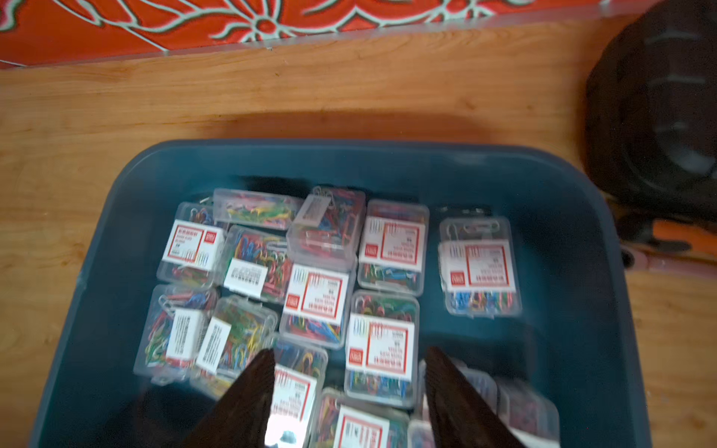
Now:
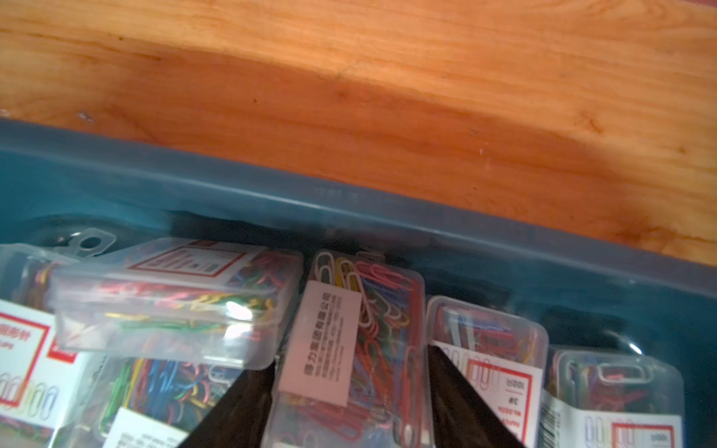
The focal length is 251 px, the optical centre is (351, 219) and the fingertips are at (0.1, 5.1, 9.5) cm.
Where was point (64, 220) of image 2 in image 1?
[203, 195]
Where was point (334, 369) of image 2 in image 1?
[314, 217]
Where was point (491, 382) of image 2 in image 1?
[396, 232]
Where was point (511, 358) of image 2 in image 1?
[408, 221]
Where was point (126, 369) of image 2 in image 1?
[233, 248]
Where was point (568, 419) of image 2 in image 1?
[443, 247]
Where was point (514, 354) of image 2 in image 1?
[411, 220]
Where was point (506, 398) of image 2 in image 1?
[405, 239]
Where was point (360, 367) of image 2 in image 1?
[327, 219]
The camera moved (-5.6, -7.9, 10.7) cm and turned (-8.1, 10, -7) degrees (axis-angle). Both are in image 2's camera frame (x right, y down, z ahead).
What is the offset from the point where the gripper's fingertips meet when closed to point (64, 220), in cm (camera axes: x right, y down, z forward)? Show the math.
Same point in image 1: (203, 195)
Lens distortion: small
Without the rotation = (203, 195) rotated by (8.1, -10, 7) degrees = (138, 129)
Disparity in y = 129 - 220 = -91 px
Pixels from centre = 129 - 219 = -90 px
Depth = (focal length * move down - pixels from centre * move ahead) / disparity = (251 * (-7.9) - (-90) * 10.7) / (-91) = (-1982.9 - (-963)) / (-91) = -1019.9 / (-91) = 11.2 cm
Right of the camera = (x - centre x) * depth / focal length = (64 - 351) * 11.2 / 251 = -12.8 cm
Down from the camera = (y - centre y) * depth / focal length = (220 - 219) * 11.2 / 251 = 0.0 cm
Offset = (right, down, depth) - fingertips = (-12.8, 0.0, 11.2) - (0.1, 5.1, 9.5) = (-12.9, -5.1, 1.7) cm
Between the fingers? no
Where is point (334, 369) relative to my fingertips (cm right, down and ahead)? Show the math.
Same point in image 1: (314, 217)
Lens distortion: small
Without the rotation = (314, 217) rotated by (8.1, -10, 7) degrees = (270, 173)
Disparity in y = 173 - 369 = -196 px
Pixels from centre = 173 - 219 = -46 px
Depth = (focal length * move down - pixels from centre * move ahead) / disparity = (251 * (-7.9) - (-46) * 10.7) / (-196) = (-1982.9 - (-492.2)) / (-196) = -1490.7 / (-196) = 7.6 cm
Right of the camera: about -0.5 cm
Down from the camera: about 4.2 cm
Offset = (right, down, depth) - fingertips = (-0.5, 4.2, 7.6) - (0.1, 5.1, 9.5) = (-0.6, -0.9, -1.9) cm
Between the fingers? maybe
